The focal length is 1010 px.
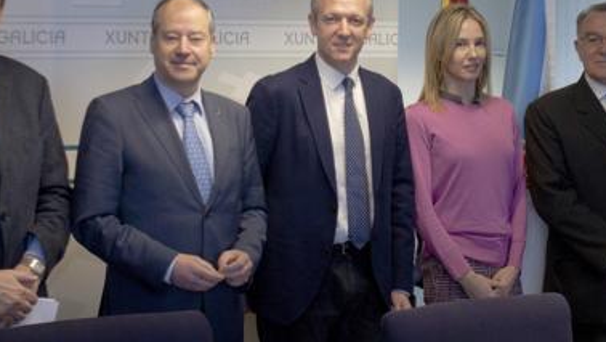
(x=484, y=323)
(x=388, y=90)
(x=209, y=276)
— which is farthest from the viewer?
(x=388, y=90)

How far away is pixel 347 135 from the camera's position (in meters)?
2.95

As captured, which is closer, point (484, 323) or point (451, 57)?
point (484, 323)

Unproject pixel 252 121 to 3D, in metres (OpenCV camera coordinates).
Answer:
(-0.15, -0.15, 2.95)

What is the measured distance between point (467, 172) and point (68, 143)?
4.23 ft

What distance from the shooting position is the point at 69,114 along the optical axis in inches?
129

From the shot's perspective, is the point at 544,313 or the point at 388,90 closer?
the point at 544,313

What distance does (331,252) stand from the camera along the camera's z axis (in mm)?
2880

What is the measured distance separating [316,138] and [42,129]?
2.61ft

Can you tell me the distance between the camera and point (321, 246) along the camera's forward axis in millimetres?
2867

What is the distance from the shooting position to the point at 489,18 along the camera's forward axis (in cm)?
898

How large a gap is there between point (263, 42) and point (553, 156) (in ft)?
3.43

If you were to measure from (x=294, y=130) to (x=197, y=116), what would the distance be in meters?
0.31

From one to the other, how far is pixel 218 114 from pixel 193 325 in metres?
1.00

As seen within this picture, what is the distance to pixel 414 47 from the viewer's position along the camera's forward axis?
27.0 ft

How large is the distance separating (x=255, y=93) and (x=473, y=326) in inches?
48.8

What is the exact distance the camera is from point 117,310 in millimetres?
2674

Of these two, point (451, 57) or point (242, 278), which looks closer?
point (242, 278)

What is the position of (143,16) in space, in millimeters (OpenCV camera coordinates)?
(-531, -512, 3322)

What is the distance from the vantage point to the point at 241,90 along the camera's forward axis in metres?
3.45

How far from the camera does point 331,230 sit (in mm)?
2878

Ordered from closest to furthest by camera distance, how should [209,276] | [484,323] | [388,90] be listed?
1. [484,323]
2. [209,276]
3. [388,90]

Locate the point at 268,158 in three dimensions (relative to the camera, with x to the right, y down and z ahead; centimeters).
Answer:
(-10, -4, 294)
